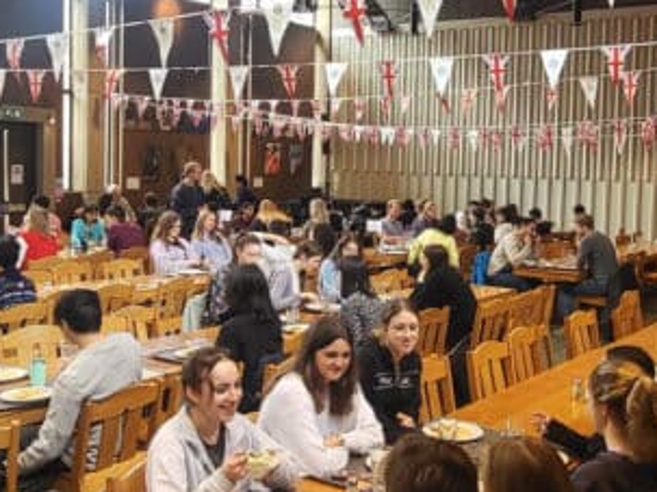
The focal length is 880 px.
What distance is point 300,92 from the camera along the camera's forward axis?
20739 millimetres

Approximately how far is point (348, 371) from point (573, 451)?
100cm

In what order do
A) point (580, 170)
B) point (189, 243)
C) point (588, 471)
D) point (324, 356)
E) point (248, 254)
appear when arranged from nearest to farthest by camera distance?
point (588, 471) < point (324, 356) < point (248, 254) < point (189, 243) < point (580, 170)

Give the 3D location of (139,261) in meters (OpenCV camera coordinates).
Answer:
(-1.98, 0.15, 9.19)

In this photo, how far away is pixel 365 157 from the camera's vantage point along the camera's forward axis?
2123 centimetres

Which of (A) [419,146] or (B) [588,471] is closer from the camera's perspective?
(B) [588,471]

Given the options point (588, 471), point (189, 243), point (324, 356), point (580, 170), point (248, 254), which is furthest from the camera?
point (580, 170)

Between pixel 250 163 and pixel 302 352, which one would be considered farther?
pixel 250 163

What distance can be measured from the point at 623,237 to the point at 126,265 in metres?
8.93

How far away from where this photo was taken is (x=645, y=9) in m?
17.1

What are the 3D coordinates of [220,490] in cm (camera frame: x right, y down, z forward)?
(-33, 73, 267)

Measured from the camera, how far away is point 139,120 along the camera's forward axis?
17021mm

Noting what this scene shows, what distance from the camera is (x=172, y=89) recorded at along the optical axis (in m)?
17.9

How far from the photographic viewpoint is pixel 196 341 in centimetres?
540

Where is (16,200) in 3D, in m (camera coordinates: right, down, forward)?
(-5.50, -0.81, 15.38)

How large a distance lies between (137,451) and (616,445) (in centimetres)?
223

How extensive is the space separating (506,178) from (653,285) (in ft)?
19.6

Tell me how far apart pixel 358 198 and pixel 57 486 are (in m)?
17.7

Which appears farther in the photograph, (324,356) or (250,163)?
(250,163)

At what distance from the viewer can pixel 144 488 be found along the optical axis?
305cm

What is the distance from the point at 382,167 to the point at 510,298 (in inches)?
539

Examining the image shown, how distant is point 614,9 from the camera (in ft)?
57.1

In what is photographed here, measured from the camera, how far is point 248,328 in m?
4.81
